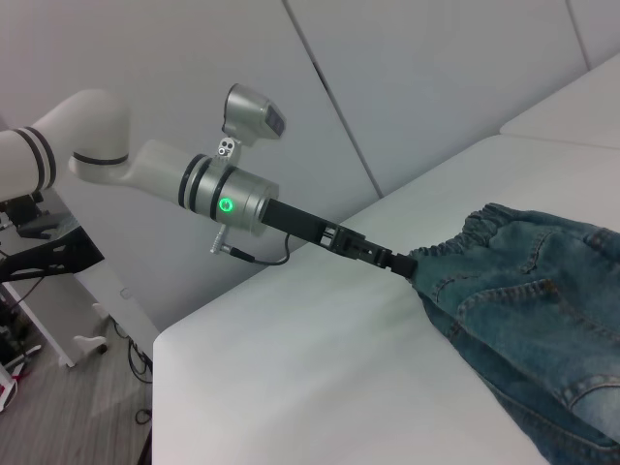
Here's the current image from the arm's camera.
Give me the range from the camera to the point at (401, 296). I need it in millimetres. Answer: About 617 millimetres
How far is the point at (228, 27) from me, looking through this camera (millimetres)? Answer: About 757 millimetres
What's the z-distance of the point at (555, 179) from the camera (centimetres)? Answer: About 67.5 centimetres
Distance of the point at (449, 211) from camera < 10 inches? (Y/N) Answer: N
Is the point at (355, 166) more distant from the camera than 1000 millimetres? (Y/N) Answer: N
